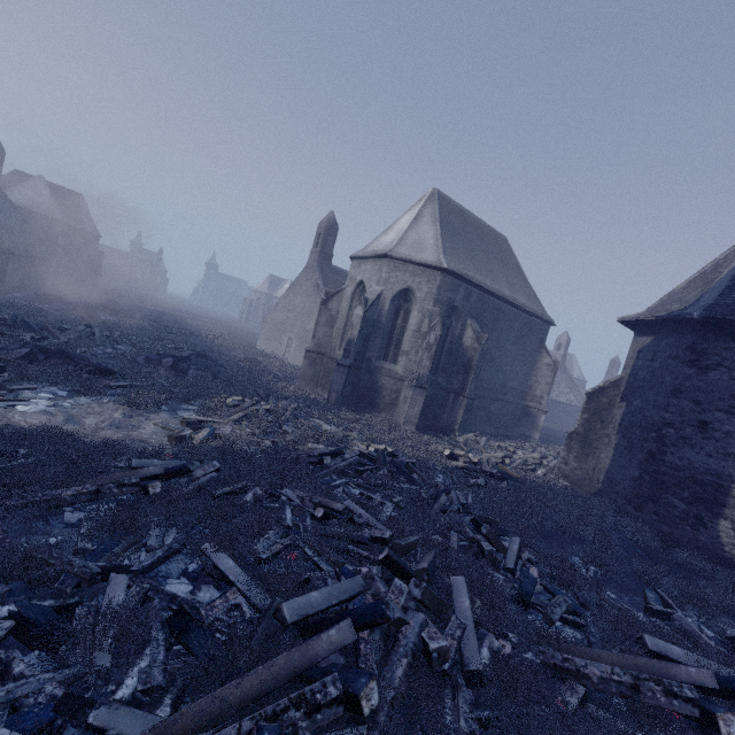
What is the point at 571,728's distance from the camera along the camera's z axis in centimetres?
381

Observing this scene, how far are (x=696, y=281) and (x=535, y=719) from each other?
15.6 meters

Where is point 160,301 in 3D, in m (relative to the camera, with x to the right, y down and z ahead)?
(-41.00, -13.06, 72.69)

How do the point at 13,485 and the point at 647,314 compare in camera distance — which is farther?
the point at 647,314

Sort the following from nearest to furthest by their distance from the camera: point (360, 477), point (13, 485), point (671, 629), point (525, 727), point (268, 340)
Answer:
1. point (525, 727)
2. point (13, 485)
3. point (671, 629)
4. point (360, 477)
5. point (268, 340)

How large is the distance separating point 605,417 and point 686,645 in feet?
34.9

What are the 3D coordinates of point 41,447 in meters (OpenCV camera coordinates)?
(-5.45, 1.34, 6.15)

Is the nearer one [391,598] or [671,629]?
[391,598]

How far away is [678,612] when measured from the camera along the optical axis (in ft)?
22.6

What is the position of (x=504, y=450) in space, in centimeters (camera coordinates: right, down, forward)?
(642, 389, 1719)

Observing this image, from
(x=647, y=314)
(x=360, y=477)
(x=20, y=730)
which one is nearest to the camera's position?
(x=20, y=730)

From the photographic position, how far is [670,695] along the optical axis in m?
4.34

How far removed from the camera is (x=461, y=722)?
12.0 feet

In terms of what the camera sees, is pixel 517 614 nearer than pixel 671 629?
Yes

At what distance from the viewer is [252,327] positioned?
233 feet

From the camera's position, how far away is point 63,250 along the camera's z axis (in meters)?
45.3

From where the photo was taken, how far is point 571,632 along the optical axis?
564cm

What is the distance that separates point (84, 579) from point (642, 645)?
293 inches

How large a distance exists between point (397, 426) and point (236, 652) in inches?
503

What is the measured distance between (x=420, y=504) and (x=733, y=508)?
30.2 feet

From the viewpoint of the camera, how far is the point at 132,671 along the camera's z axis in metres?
3.21

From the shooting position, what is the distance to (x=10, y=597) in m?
3.63

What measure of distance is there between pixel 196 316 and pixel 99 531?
59597mm
